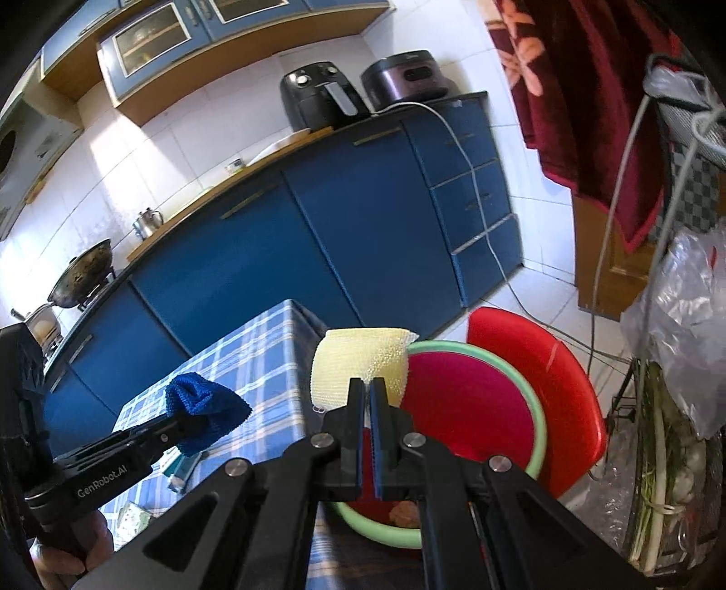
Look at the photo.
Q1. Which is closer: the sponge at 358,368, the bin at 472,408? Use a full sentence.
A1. Comparing how far the sponge at 358,368 and the bin at 472,408 are from the camera, the nearer is the sponge.

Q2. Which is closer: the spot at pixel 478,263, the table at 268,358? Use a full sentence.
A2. Comparing how far the spot at pixel 478,263 and the table at 268,358 are from the camera, the nearer is the table at 268,358.

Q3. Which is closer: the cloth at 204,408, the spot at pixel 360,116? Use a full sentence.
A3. Comparing how far the cloth at 204,408 and the spot at pixel 360,116 are from the camera, the nearer is the cloth at 204,408.

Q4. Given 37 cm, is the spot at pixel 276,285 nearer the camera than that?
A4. no

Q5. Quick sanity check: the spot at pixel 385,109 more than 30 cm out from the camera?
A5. yes

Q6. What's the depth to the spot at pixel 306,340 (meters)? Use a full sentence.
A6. The spot at pixel 306,340 appears at a camera distance of 0.424 m.

